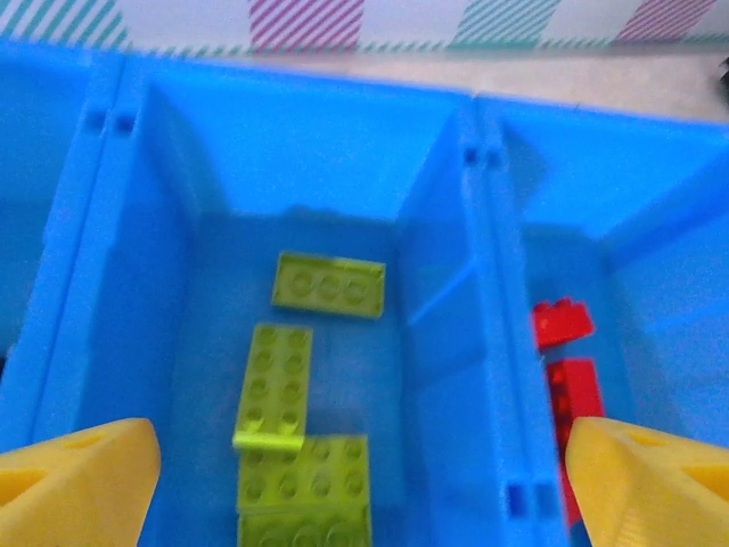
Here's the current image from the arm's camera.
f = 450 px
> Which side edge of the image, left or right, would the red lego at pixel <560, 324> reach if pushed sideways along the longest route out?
Left.
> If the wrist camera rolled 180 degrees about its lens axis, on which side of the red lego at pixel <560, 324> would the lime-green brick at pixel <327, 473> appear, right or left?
Right.
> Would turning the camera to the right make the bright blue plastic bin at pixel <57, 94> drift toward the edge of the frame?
Yes.
